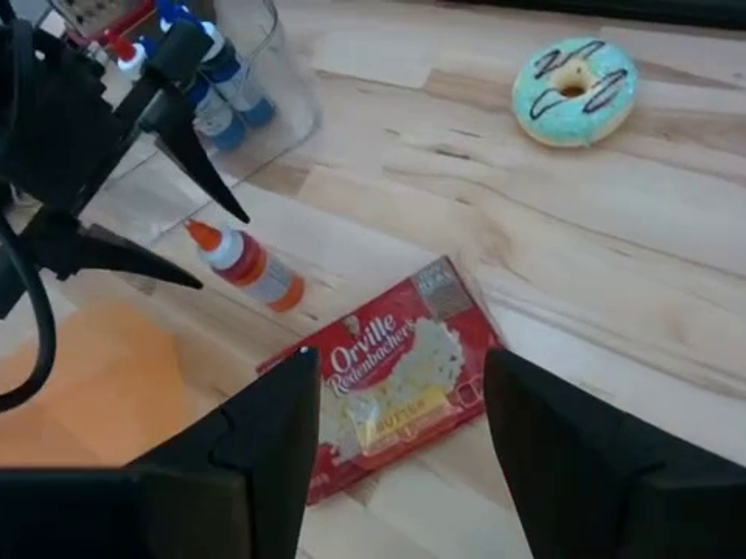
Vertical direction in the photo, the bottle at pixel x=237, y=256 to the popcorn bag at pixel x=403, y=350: down.
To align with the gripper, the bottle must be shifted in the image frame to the right.
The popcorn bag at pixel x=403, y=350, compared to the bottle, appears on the right side in the image.
